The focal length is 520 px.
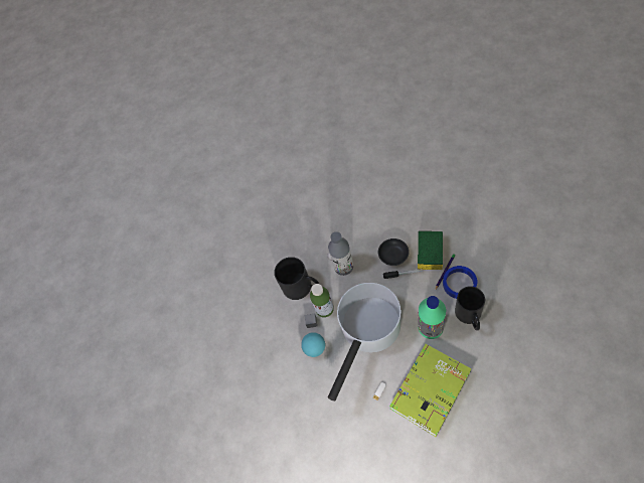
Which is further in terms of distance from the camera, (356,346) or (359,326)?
(359,326)

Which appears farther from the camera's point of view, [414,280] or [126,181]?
[126,181]

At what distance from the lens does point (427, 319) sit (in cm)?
130.6

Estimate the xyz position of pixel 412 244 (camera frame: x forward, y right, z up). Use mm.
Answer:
(1567, 273, -8)

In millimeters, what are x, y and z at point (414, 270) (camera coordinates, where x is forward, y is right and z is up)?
(1508, 268, -84)

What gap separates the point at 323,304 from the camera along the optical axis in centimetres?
141.5

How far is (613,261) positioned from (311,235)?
2.857 feet

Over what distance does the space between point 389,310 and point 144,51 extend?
62.22 inches

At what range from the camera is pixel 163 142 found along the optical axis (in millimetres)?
1937

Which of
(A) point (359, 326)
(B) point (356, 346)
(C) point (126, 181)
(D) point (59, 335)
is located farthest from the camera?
(C) point (126, 181)

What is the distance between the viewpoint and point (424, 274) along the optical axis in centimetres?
151.2

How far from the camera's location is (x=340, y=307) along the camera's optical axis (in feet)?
4.656

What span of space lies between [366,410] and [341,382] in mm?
132

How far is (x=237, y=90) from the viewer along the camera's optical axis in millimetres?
2015

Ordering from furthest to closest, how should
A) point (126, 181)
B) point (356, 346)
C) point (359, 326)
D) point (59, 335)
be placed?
point (126, 181)
point (59, 335)
point (359, 326)
point (356, 346)

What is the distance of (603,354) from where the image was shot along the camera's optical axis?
4.348 ft

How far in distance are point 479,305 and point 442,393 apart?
0.273 meters

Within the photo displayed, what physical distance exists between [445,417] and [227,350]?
2.047 ft

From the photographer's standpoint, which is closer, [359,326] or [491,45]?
[359,326]

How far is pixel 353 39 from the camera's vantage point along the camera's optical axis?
2055 millimetres

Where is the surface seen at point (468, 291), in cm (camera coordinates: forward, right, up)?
(139.7, 39.5, -13.4)

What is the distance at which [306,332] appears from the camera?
147.9 centimetres

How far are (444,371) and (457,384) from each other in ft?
0.147
